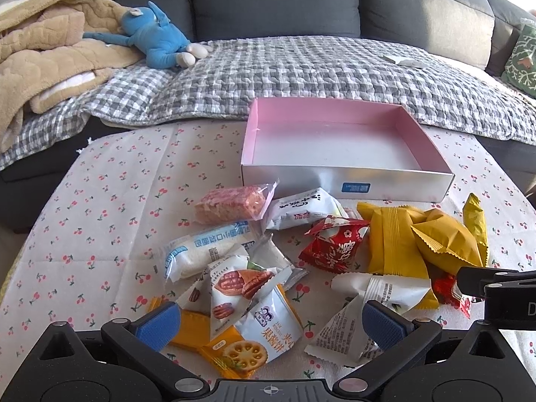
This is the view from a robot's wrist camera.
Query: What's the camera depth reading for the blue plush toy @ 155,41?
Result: 57.8 centimeters or so.
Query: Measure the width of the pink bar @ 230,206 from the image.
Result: roughly 3.5 centimeters
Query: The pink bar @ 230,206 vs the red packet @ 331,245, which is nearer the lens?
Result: The nearer one is the red packet.
